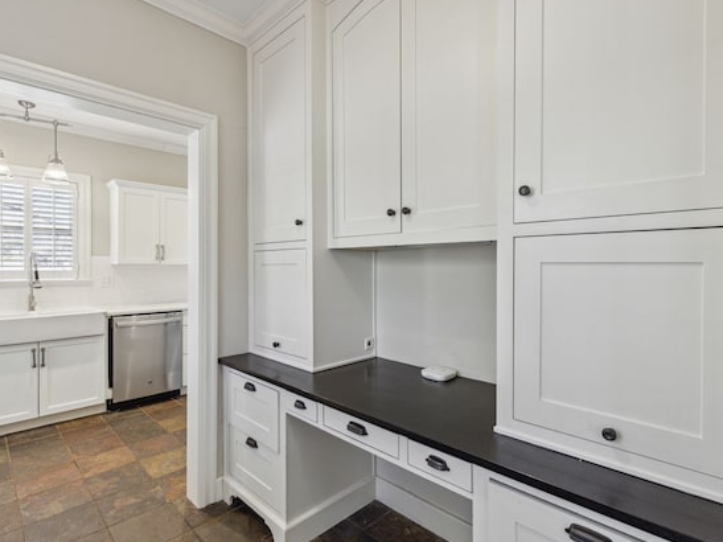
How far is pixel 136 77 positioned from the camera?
1869mm

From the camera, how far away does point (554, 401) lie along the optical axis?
1.10 metres

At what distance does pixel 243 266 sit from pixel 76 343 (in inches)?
83.7

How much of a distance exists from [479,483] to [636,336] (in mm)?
574

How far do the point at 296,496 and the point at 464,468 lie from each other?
1033 millimetres

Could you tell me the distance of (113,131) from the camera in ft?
12.4

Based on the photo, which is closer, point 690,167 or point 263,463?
point 690,167

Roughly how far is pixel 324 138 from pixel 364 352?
113 cm

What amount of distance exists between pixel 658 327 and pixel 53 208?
4.52 meters

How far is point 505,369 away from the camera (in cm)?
119

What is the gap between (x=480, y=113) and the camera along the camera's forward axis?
1.38 m

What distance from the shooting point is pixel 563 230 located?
3.51 ft

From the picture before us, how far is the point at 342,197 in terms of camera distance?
187cm

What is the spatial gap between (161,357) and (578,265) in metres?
3.73

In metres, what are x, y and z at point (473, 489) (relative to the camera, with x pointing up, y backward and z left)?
(-0.63, -1.14, -0.32)

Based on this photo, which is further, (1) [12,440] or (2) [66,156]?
(2) [66,156]

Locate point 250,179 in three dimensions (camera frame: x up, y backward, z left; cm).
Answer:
(53, -226, 65)

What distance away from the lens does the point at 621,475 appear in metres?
0.98

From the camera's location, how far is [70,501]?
2.18m

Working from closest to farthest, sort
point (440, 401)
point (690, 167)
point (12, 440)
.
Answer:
point (690, 167) → point (440, 401) → point (12, 440)

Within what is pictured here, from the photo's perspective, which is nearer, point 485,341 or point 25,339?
point 485,341

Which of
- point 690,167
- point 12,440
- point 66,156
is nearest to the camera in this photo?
point 690,167

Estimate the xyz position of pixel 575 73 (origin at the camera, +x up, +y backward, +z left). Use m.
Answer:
(0.53, -1.05, -0.57)
